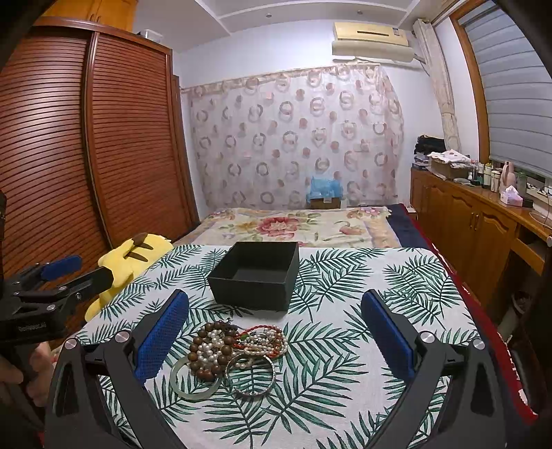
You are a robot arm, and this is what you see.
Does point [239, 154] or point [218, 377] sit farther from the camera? Point [239, 154]
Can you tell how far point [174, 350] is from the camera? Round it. 25 cm
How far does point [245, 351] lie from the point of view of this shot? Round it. 23 cm
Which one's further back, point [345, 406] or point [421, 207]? Point [421, 207]
